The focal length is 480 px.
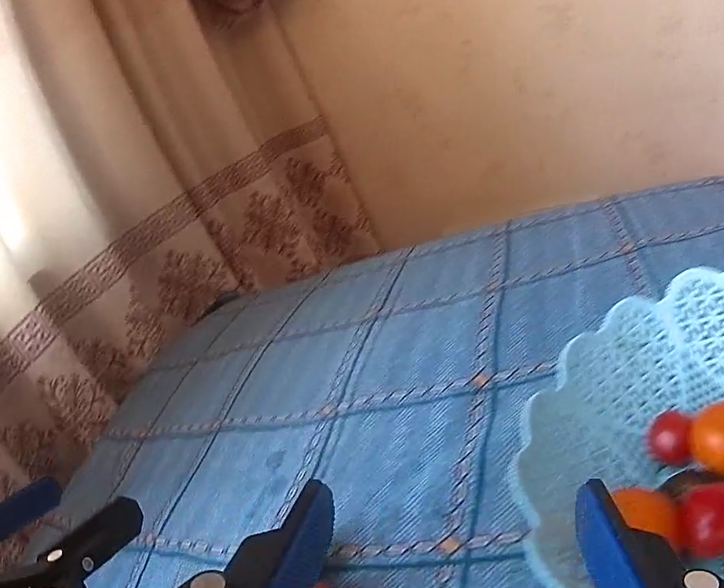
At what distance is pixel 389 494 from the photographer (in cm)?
27.3

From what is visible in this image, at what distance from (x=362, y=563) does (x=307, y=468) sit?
0.337 feet

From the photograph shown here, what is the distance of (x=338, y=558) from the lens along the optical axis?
24.9 centimetres

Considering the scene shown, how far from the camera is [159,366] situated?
0.63 metres

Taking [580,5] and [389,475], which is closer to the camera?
[389,475]

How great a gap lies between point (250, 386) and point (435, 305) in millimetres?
195

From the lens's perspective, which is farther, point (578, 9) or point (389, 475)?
point (578, 9)

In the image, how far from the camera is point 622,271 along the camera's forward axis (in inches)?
13.65

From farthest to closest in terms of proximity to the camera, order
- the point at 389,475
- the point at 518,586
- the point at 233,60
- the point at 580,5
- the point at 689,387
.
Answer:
the point at 233,60 → the point at 580,5 → the point at 389,475 → the point at 689,387 → the point at 518,586

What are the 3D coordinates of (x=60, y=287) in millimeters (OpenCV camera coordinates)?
(-452, -28, 619)

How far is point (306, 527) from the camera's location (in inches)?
3.75

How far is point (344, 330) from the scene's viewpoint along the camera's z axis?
1.573 ft

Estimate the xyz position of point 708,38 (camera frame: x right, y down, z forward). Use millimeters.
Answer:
(728, -628, 770)

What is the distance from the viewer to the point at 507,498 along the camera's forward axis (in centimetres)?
23.0

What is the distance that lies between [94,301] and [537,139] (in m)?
0.98

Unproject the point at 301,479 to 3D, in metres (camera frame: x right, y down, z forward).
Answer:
(-0.046, 0.129, 0.323)

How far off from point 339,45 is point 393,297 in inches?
34.64

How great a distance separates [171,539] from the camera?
0.32 meters

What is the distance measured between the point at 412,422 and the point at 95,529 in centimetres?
22.1

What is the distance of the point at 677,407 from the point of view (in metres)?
0.21

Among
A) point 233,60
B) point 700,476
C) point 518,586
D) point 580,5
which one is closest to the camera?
point 700,476

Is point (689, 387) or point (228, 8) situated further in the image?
point (228, 8)

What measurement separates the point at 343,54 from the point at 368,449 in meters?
1.07
